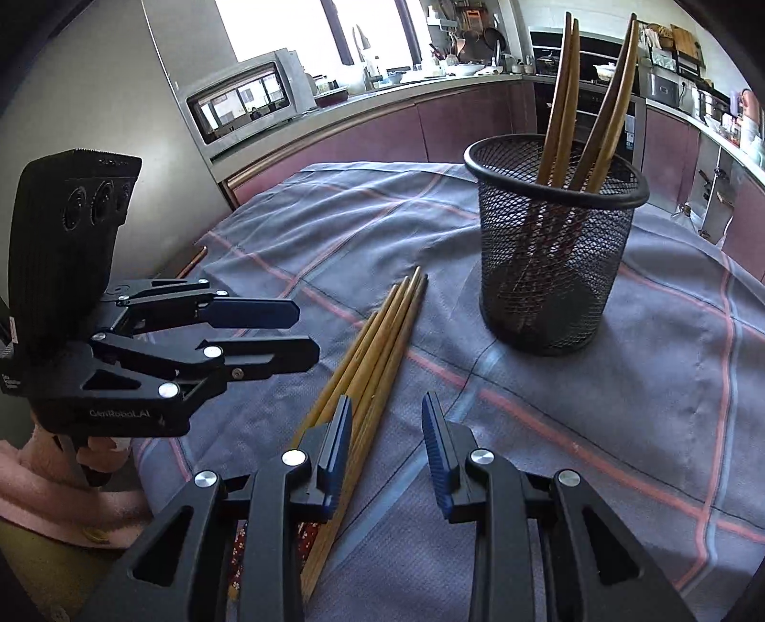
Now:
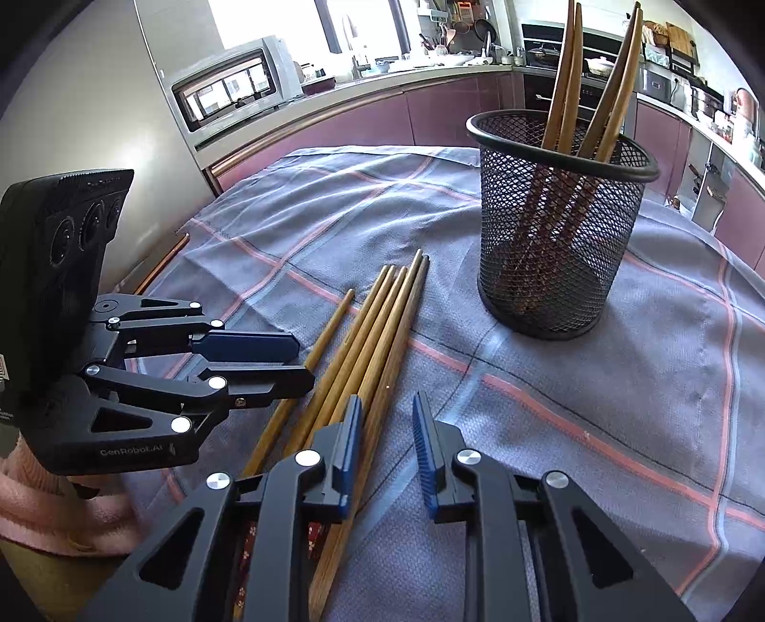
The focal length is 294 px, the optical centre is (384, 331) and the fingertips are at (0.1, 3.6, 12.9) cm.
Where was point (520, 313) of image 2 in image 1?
[517, 331]
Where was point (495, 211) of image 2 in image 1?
[493, 236]
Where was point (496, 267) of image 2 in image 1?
[495, 287]
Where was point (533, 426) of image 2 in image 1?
[524, 437]
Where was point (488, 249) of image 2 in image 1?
[488, 270]
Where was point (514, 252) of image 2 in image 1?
[512, 273]
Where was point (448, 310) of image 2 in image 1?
[450, 328]
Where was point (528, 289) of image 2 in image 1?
[524, 309]
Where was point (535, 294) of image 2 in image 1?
[531, 313]
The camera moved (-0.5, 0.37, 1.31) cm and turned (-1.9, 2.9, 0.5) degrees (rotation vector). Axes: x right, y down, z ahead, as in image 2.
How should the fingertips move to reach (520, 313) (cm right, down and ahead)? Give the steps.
Same point in image 1: (517, 331)
Lens distortion: small
With the camera's turn undone = (517, 331) rotated by (1.9, -2.9, -0.5) degrees = (499, 320)
Shift in x = 499 - 520 = -21 px
Pixels from centre = 499 - 384 = 115 px
Depth = (focal length × move right - pixels from centre × move ahead) / shift = (294 × (-0.5) - 115 × 1.31) / (-21) = (-147 - 150.65) / (-21) = -297.65 / (-21) = 14.2 cm
Right of the camera ≈ 7.1 cm
Down from the camera ≈ -1.0 cm
From the fingertips = (right, down, depth) - fingertips = (7.1, -1.0, 14.2) - (0.1, 3.6, 12.9) = (7.0, -4.6, 1.3) cm
Would the fingertips close on that exact spot? no
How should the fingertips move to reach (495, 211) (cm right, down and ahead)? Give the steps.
Same point in image 1: (493, 236)
Lens distortion: too large to triangulate
Depth ≈ 11.7 cm
Right of the camera ≈ 5.0 cm
Down from the camera ≈ -5.4 cm
From the fingertips = (right, down, depth) - fingertips = (5.0, -5.4, 11.7) - (0.1, 3.6, 12.9) = (4.9, -9.0, -1.2) cm
Would the fingertips close on that exact spot? no
